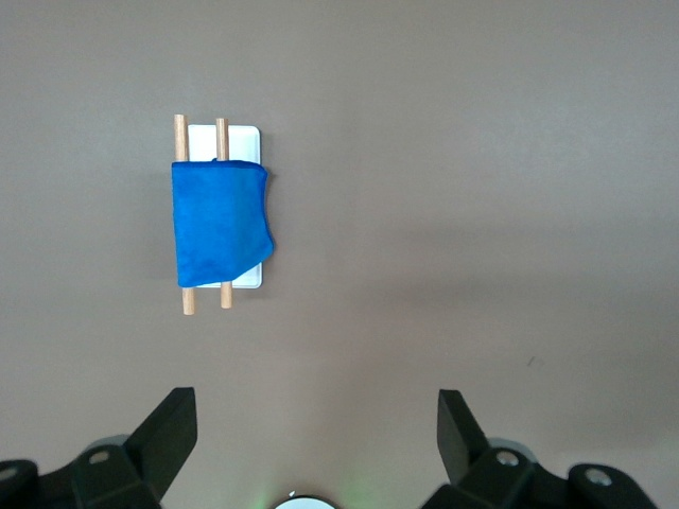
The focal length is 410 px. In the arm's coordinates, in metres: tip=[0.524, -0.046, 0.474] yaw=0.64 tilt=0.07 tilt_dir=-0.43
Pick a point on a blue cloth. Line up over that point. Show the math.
Blue cloth: pixel (223, 238)
Where the gripper would land: (326, 253)
Gap right in the image ≈ -0.126 m
Gap up in the image ≈ 0.038 m
Image right, in the arm's axes = (cos(yaw), sin(yaw)) = (cos(0.64), sin(0.64)) = (0.802, 0.597)
Image up, in the arm's axes = (-sin(yaw), cos(yaw)) = (-0.597, 0.802)
Move = gap right × image right + gap up × image up = -0.126 × (0.802, 0.597) + 0.038 × (-0.597, 0.802) = (-0.124, -0.045) m
Goal = tip + move = (0.524, -0.046) + (-0.124, -0.045) = (0.400, -0.091) m
Distance to move = √((-0.124)² + (-0.045)²) = 0.132 m
Lined up before the move (within 0.02 m)? 0.132 ≥ 0.02, so no
